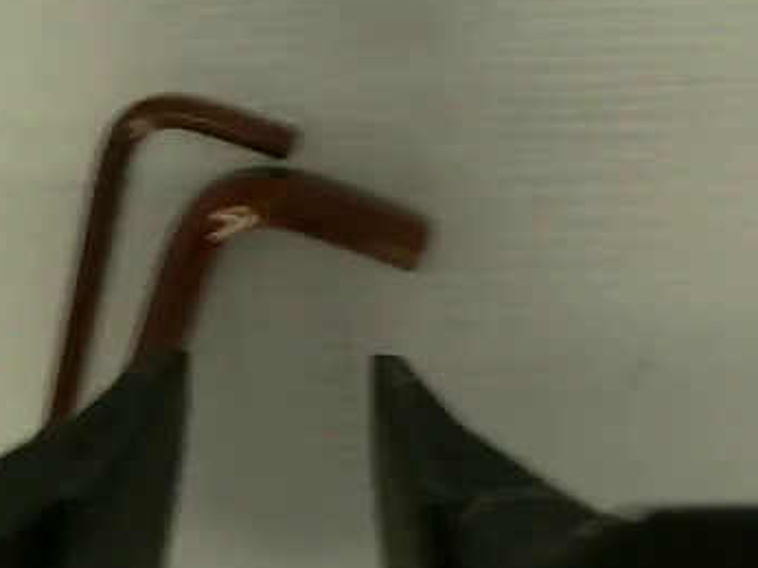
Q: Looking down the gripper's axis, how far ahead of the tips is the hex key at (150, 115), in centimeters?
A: Approximately 4.4 centimeters.
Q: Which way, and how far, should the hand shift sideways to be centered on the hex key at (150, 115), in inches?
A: My estimate is 1.0 inches to the left.
